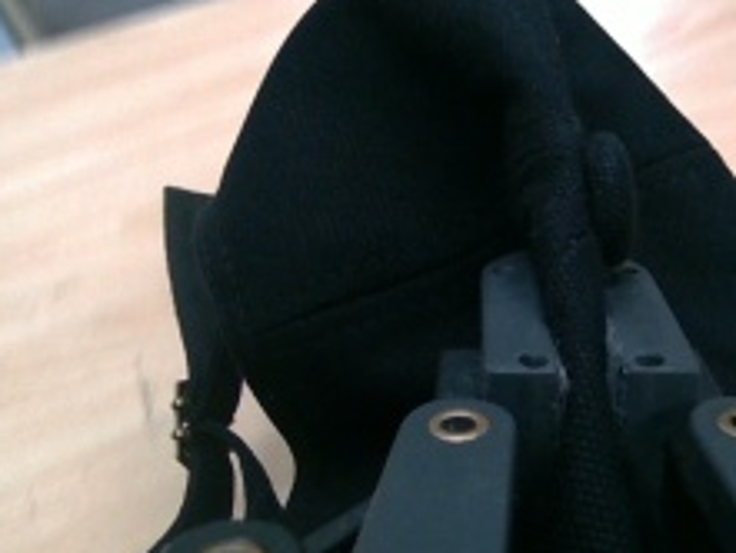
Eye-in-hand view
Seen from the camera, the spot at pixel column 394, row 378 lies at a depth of 5.6in.
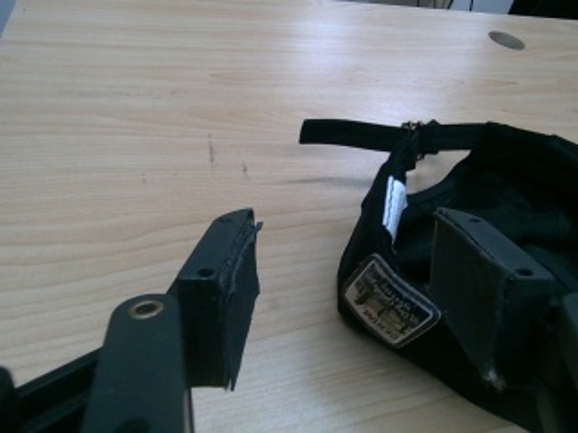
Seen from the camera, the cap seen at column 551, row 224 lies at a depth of 8.6in.
